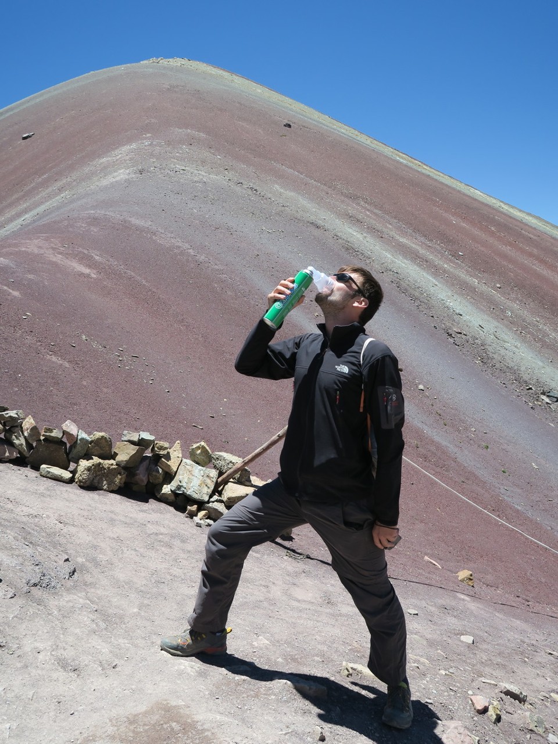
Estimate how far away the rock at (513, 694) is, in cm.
425.8
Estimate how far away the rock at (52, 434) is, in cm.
625.8
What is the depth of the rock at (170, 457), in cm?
675.8
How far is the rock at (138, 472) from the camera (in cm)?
657.4
